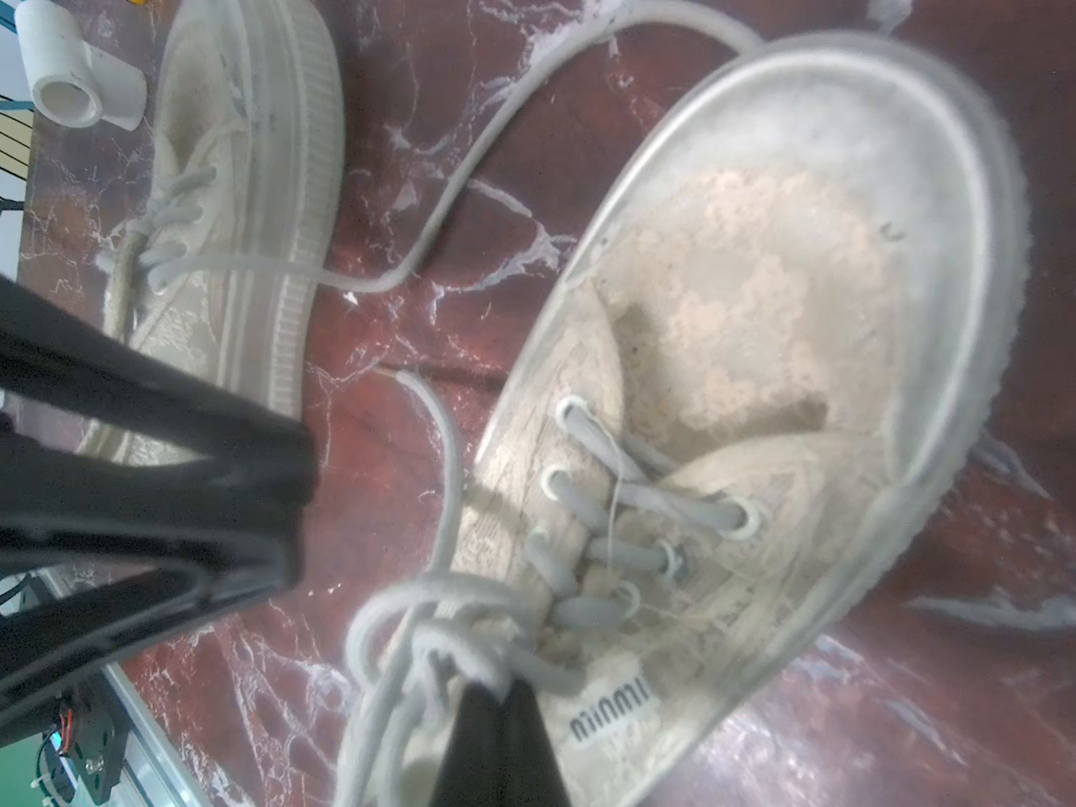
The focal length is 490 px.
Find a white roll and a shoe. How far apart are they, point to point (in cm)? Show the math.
White roll: at (87, 88), depth ~ 30.0 cm
Shoe: at (734, 427), depth ~ 11.3 cm
Gap in the image plane ~ 36.2 cm
Depth gap = 30.0 - 11.3 = 18.7 cm
Distance = sqrt(gap in the image plane**2 + depth gap**2) = sqrt(36.2**2 + 18.7**2) = 40.7 cm
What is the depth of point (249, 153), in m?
0.198
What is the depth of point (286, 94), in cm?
20.1
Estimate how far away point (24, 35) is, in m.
0.294
